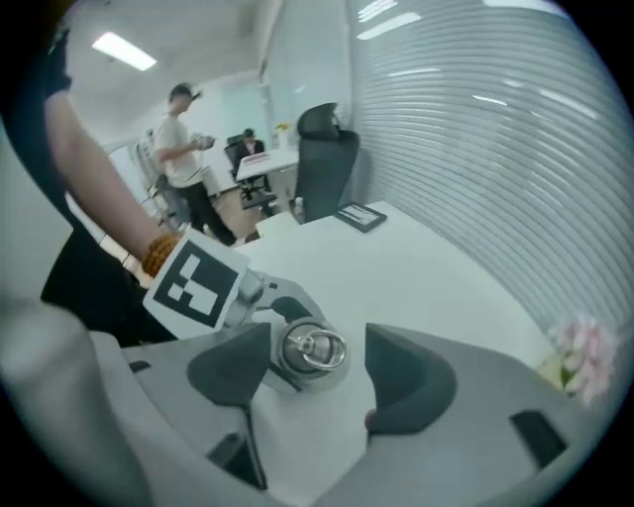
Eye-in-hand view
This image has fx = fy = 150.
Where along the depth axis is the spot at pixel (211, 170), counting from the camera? 2.655 metres, roughly.
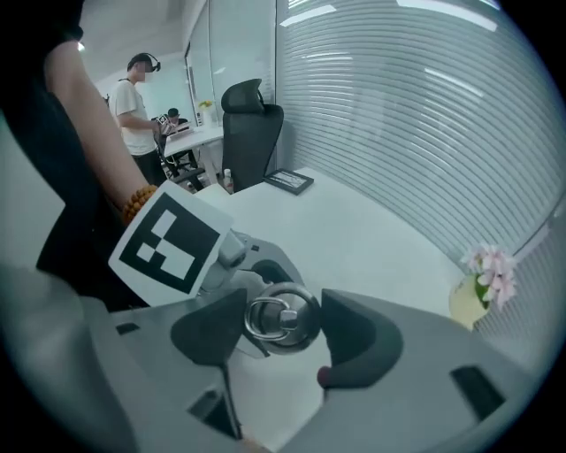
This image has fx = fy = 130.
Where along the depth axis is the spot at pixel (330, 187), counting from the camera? 0.443 metres, roughly.
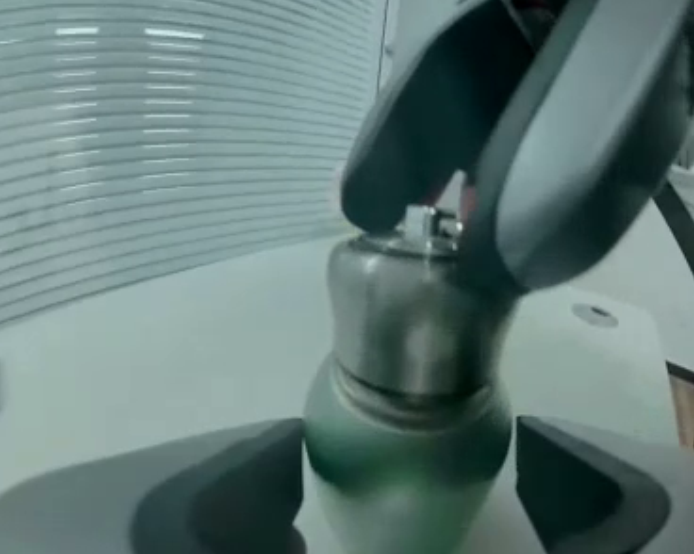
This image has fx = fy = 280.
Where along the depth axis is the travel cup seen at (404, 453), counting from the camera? 0.057 metres, roughly.
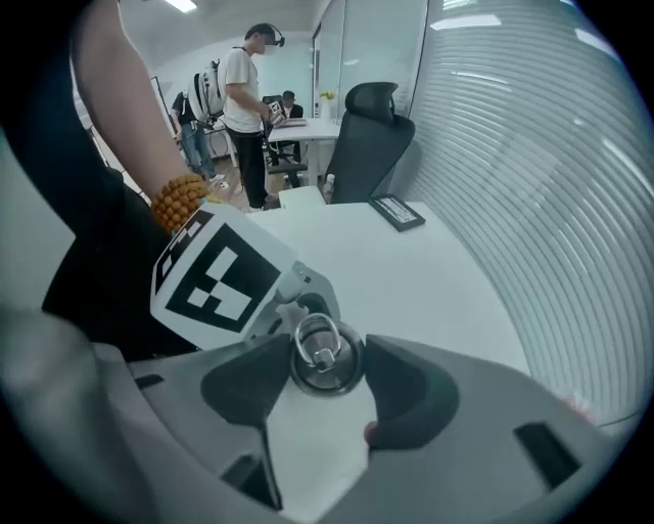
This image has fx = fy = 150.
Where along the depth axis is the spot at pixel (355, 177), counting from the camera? 0.665 metres, roughly.
